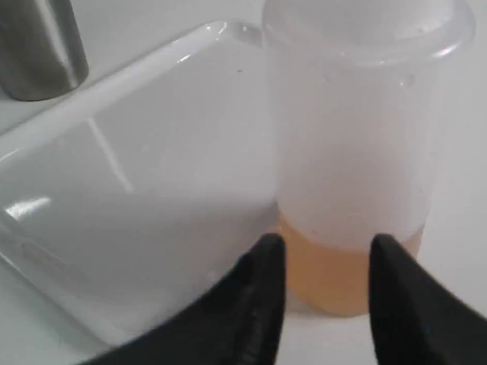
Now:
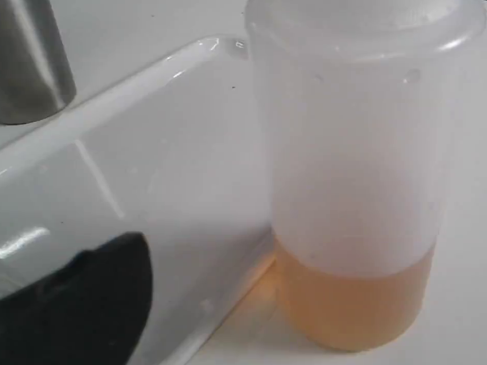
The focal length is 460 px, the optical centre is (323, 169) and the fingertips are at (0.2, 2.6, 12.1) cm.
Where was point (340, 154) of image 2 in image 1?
[341, 144]
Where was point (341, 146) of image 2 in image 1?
[343, 138]
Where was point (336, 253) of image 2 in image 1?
[336, 229]
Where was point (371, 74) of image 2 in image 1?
[372, 77]
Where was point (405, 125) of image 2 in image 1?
[400, 121]
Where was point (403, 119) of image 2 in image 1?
[399, 116]
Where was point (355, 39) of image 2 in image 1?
[359, 46]
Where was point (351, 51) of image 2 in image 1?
[355, 57]
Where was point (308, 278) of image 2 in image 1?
[310, 250]
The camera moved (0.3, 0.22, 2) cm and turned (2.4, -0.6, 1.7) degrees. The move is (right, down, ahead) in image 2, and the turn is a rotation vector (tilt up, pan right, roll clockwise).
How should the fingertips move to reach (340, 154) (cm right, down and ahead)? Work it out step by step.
In image 1: (341, 144)
Lens distortion: small
With the camera's turn undone = (341, 144) rotated by (-2.4, 0.6, -1.7) degrees = (345, 163)
Parallax in y = 163 - 154 = 9 px, too small to triangulate
Depth by eye ~ 13.4 cm
Right of the camera = (x - centre x) * depth / focal length = (340 - 323) * 13.4 / 460 = 0.5 cm
Down from the camera = (y - centre y) * depth / focal length = (154 - 169) * 13.4 / 460 = -0.4 cm
From the fingertips = (right, down, depth) - fingertips = (0.5, -0.4, 13.4) - (0.2, 2.6, 12.1) = (0.3, -3.0, 1.3) cm
Between the fingers? no
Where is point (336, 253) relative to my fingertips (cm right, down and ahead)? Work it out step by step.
In image 1: (336, 229)
Lens distortion: small
With the camera's turn undone = (336, 229) rotated by (-2.4, 0.6, -1.7) degrees = (343, 248)
Parallax in x = 343 - 336 = 7 px, too small to triangulate
Depth by eye ~ 16.5 cm
Right of the camera = (x - centre x) * depth / focal length = (336 - 323) * 16.5 / 460 = 0.5 cm
Down from the camera = (y - centre y) * depth / focal length = (253 - 169) * 16.5 / 460 = 3.0 cm
From the fingertips = (right, down, depth) - fingertips = (0.5, 3.0, 16.5) - (0.2, 2.6, 12.1) = (0.3, 0.4, 4.4) cm
Between the fingers? no
